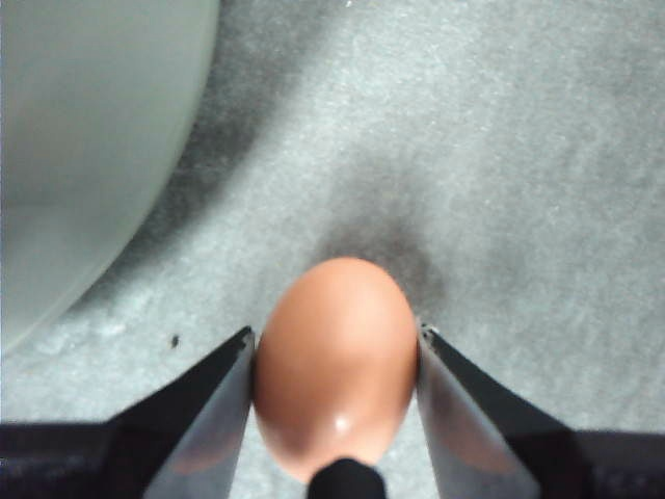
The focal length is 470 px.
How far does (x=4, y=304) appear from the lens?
0.103 metres

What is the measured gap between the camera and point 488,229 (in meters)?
0.143

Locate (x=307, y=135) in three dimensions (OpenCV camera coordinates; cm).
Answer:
(-1.1, -3.6, 15.0)

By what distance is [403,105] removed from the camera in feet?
0.482

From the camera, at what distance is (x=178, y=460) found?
0.255 feet

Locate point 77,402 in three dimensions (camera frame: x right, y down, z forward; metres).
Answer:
(-0.087, 0.051, 0.155)

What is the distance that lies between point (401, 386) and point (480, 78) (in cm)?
9.5

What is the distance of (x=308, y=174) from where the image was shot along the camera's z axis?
149mm

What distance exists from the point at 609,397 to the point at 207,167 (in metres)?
0.141

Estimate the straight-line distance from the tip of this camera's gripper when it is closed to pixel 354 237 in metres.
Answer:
0.032

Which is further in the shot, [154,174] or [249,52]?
[249,52]

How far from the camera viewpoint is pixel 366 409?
0.105 meters

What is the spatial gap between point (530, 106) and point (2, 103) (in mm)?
145

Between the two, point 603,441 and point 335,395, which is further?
point 335,395

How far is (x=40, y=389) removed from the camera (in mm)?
156

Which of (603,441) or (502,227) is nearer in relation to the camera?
(603,441)

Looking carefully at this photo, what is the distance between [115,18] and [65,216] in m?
0.048

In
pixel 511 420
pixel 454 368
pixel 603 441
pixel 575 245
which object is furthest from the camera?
pixel 575 245

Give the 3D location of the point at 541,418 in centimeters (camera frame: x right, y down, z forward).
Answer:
(3.7, 3.1, 8.6)

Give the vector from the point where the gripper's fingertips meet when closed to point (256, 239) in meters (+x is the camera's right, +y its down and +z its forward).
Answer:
(-0.027, -0.029, 0.017)

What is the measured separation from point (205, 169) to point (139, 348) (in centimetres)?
6.2

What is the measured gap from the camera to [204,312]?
0.496 feet

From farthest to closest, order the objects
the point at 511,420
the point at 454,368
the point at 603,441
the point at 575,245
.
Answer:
the point at 575,245 → the point at 454,368 → the point at 511,420 → the point at 603,441

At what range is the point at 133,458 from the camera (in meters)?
0.063

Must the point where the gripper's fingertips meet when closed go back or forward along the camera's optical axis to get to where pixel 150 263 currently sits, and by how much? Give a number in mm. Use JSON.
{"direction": "forward", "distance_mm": 20}

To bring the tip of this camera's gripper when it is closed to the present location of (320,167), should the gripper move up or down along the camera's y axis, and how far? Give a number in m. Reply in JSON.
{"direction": "up", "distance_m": 0.052}

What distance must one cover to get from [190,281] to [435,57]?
0.345 ft
